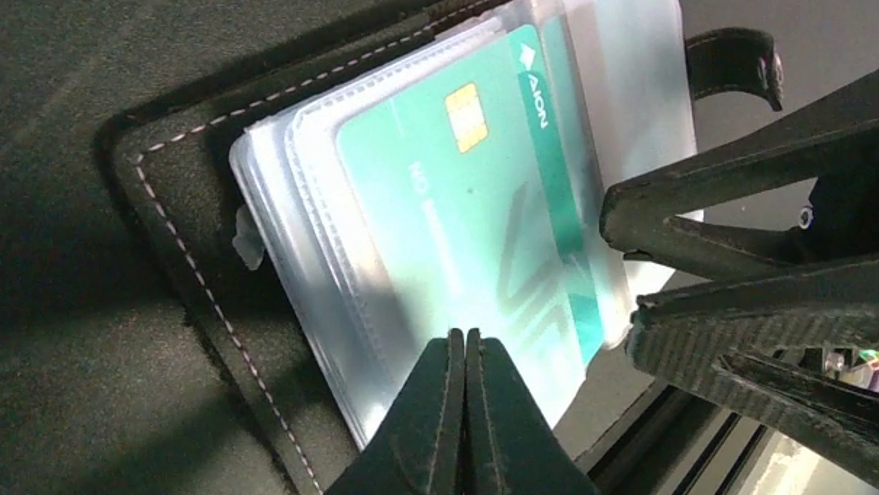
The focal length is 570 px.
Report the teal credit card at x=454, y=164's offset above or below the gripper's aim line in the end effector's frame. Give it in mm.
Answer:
27 mm up.
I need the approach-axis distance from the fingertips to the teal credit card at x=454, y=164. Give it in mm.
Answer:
23 mm.
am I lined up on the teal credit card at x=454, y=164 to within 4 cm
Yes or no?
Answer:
Yes.
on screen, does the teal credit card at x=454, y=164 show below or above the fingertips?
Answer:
Above.
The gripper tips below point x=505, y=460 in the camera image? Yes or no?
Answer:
No.
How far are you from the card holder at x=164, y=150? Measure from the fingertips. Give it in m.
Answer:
0.058 m.
